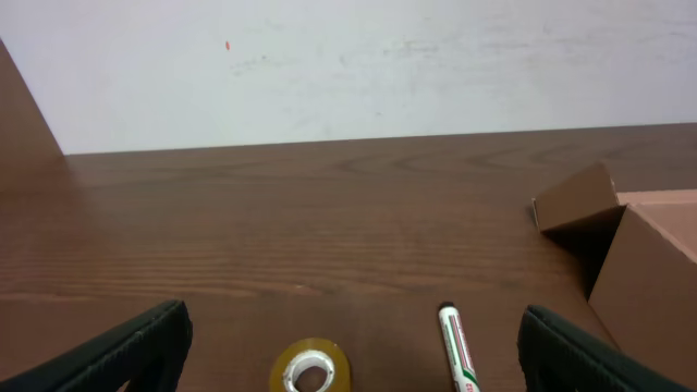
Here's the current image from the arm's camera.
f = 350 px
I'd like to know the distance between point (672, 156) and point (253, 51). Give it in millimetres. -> 624 millimetres
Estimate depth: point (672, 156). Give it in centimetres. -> 49.8 centimetres
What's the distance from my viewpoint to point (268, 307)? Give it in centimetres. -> 31.2 centimetres
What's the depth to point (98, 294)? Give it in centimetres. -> 33.8 centimetres
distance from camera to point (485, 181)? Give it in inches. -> 18.6 inches
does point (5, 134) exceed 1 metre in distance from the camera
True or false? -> false
